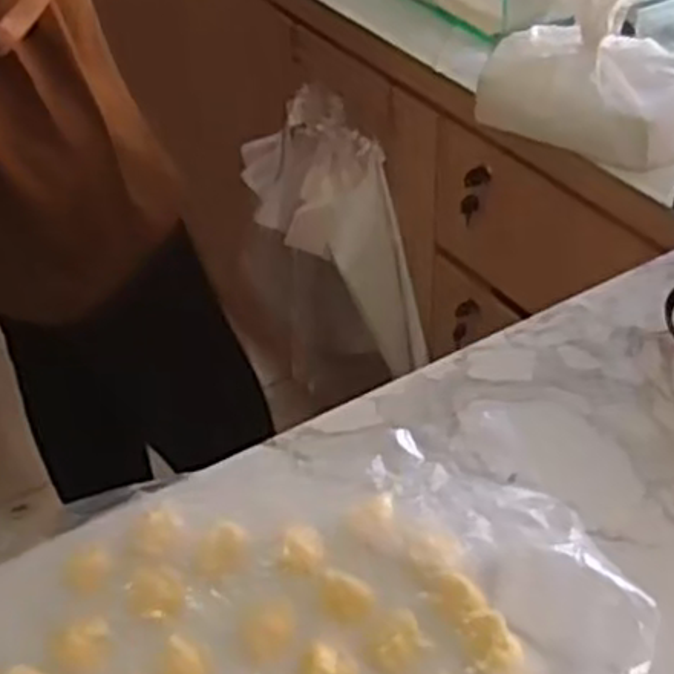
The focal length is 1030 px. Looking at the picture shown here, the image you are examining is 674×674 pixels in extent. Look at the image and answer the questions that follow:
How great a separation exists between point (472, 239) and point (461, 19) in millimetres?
265

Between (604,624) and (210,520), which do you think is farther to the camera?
(210,520)

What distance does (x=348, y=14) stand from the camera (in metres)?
1.325

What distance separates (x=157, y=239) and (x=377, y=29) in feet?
1.279

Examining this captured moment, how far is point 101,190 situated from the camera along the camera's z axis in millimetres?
1104

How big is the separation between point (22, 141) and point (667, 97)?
642 mm

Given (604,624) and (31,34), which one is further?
(31,34)

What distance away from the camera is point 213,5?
1617 millimetres

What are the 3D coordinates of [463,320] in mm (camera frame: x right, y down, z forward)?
(162, -20, 1309)

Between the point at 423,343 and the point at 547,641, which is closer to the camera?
the point at 547,641

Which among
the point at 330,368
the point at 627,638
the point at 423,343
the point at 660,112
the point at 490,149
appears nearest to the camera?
the point at 627,638

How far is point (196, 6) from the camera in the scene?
5.344 feet

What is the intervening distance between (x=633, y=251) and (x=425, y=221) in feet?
1.166

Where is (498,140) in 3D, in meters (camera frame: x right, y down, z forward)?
(0.178, -0.216, 1.126)

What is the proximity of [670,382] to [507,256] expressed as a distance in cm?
46.0

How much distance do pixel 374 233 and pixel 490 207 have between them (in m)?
0.224

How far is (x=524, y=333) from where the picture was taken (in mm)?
828

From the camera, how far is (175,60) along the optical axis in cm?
167.2

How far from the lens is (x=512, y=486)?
0.703m

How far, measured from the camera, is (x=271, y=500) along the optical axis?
2.265 feet

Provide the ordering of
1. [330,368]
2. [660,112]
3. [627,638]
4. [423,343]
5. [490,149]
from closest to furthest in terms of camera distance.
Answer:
[627,638], [660,112], [490,149], [423,343], [330,368]

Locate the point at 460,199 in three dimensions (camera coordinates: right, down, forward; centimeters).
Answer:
(14.8, -16.4, 123.3)

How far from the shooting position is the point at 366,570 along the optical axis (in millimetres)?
646
